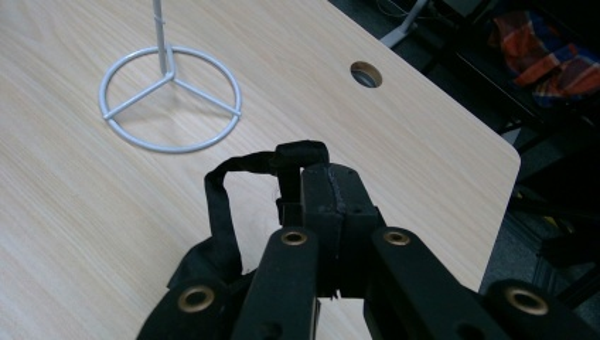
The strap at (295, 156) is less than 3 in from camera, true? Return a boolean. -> False
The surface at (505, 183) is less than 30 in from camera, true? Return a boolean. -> True
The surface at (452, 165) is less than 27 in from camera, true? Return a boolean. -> True
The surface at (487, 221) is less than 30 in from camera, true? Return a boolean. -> True
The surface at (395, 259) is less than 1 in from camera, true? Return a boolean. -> False
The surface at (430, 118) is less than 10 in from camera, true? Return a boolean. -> False
